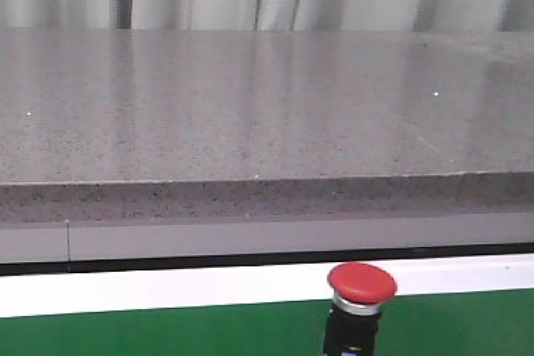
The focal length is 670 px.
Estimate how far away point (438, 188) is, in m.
0.655
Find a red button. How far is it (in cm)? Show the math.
Pixel: (364, 284)
Opposite edges: (329, 275), (395, 292)
Size in pixels = sqrt((395 - 329)^2 + (292 - 275)^2) = 68 px
Actual size: about 3.7 cm
Depth = focal length * actual size / size in pixels = 670 * 3.7 / 68 = 36.5 cm
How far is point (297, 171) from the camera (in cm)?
64.1
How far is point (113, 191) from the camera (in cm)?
60.9
